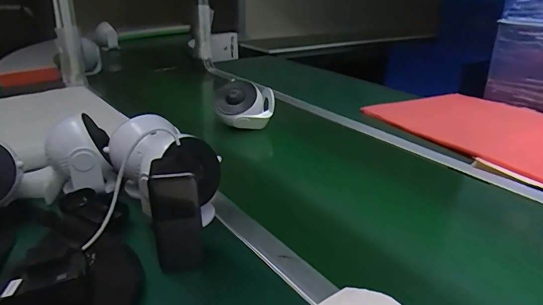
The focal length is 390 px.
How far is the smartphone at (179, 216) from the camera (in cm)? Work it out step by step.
Opposite edges: (171, 174), (183, 271)
Physical size across the view ~ 11.2 cm
Size in pixels = sqrt((183 - 171)**2 + (271 - 174)**2) = 98 px
Depth = focal length * physical size / size in pixels = 390 * 11.2 / 98 = 44.6 cm
